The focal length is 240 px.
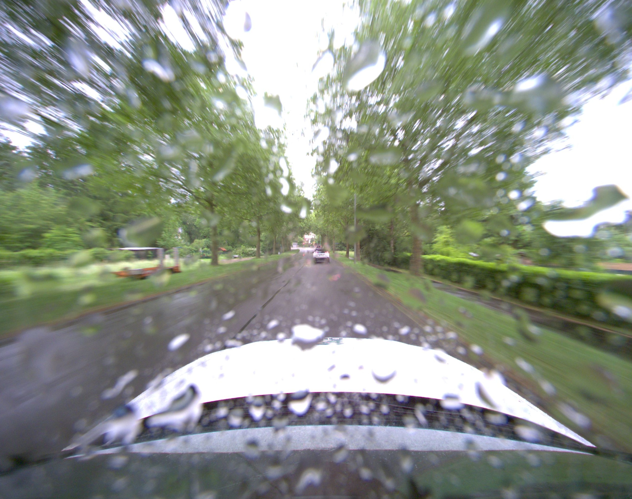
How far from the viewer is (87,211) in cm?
3674

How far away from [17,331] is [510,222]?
140ft

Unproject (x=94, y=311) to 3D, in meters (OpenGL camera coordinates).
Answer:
(-5.43, -1.51, -5.69)

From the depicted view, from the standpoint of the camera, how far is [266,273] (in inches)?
558

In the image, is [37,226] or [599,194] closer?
[599,194]

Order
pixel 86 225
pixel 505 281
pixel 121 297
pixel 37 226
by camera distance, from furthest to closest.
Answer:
pixel 86 225
pixel 37 226
pixel 505 281
pixel 121 297

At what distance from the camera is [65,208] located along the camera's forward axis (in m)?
32.6

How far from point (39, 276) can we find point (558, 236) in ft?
115

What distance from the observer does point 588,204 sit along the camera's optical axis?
1613 cm

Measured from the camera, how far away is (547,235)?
16816 millimetres

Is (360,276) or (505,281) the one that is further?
(505,281)

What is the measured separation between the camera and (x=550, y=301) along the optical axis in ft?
35.7

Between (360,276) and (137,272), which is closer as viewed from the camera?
(360,276)

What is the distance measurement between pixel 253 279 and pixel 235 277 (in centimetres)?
126

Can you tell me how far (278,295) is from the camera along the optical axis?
25.2 ft

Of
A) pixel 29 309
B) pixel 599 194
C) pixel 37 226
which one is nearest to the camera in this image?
pixel 29 309

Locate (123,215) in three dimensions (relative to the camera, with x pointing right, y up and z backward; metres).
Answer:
(-33.96, 5.58, -40.79)

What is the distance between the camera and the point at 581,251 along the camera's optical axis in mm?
15839

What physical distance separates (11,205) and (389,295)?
45297 millimetres

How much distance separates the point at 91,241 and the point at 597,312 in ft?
182

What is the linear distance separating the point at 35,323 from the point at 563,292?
17034 millimetres

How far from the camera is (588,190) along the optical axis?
53.4 feet

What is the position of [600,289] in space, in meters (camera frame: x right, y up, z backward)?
(10.46, -1.53, -8.83)
